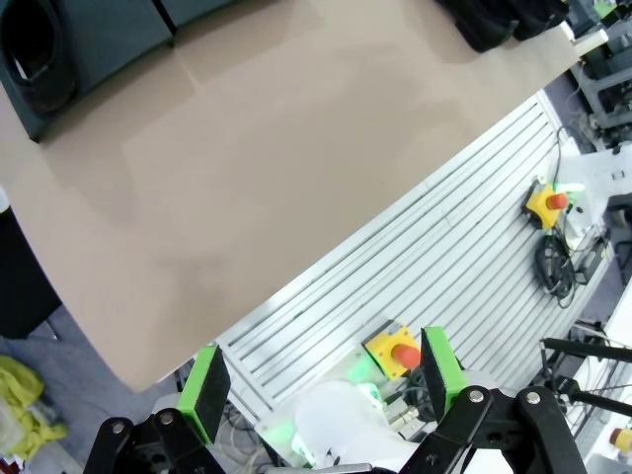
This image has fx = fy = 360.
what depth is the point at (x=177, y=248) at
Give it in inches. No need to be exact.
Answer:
16 inches
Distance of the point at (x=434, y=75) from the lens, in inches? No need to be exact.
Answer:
21 inches
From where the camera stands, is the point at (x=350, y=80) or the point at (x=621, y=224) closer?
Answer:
the point at (x=350, y=80)
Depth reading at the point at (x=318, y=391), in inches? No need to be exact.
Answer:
23 inches
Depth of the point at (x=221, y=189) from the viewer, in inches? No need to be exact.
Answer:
17 inches
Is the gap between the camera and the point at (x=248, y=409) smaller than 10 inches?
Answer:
no
